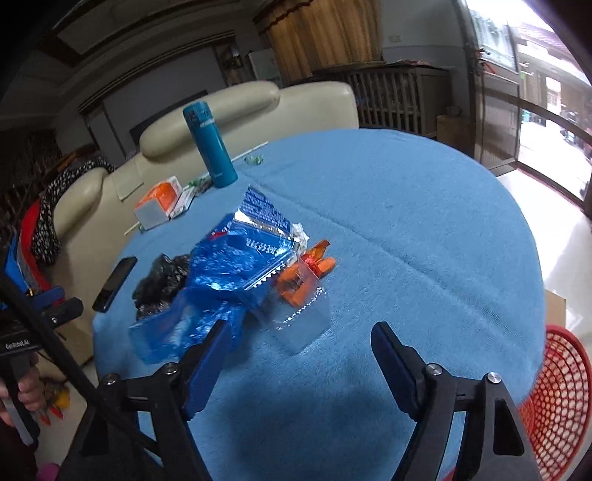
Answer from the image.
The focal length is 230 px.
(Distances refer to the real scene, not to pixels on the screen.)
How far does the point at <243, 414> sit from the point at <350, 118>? About 1047 millimeters, straight-line.
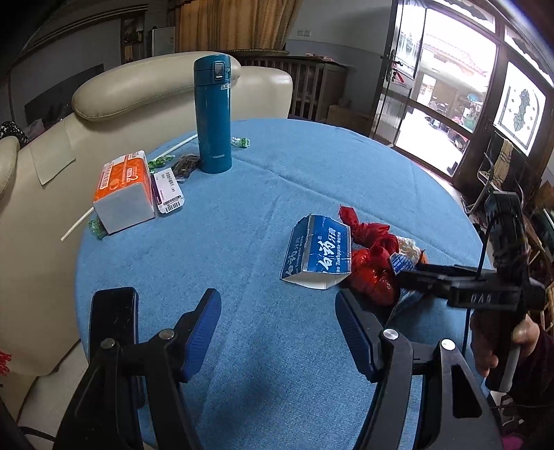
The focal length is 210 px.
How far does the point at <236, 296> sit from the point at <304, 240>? About 102 millimeters, straight-line.
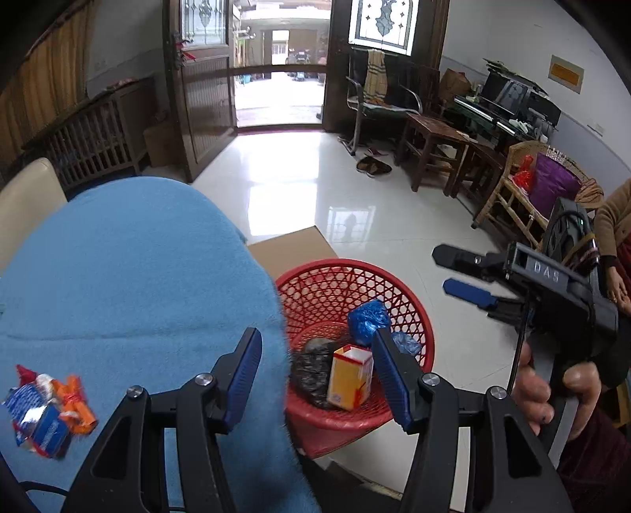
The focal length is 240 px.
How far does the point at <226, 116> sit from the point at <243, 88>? About 510 millimeters, straight-line.
